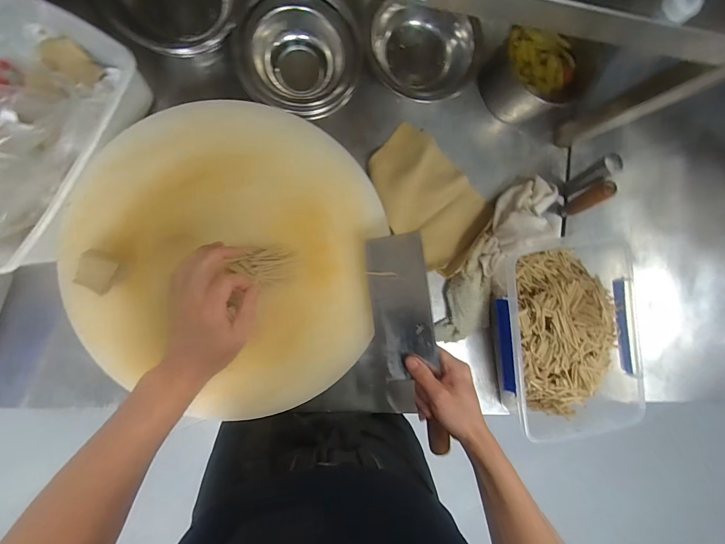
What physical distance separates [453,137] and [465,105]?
54 mm

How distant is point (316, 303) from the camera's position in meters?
0.511

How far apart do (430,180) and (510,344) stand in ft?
0.953

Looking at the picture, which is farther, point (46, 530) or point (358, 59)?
point (358, 59)

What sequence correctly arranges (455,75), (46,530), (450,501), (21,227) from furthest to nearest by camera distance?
(450,501)
(455,75)
(21,227)
(46,530)

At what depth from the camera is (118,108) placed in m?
0.437

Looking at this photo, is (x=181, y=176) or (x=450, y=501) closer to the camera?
(x=181, y=176)

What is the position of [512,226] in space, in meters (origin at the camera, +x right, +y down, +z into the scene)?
(0.244, -0.074, 0.567)

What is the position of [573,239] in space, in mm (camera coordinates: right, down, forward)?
(391, -61, 643)

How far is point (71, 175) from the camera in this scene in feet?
1.415

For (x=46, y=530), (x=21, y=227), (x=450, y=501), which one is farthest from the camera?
(x=450, y=501)

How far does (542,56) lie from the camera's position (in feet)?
1.853

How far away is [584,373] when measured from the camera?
57.2cm

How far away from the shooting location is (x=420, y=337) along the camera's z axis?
0.482 metres

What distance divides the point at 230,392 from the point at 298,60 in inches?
19.55

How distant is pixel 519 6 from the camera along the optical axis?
58.1 centimetres

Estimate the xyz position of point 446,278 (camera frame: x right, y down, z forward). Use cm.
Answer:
(14.5, 1.2, 59.8)

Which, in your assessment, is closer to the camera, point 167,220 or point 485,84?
point 167,220

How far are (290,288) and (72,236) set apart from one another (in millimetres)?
276

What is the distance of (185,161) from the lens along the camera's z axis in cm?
46.1

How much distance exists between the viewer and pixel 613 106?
0.536 m

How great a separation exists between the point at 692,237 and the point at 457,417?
63.0 cm

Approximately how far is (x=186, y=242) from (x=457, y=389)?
41.5 centimetres
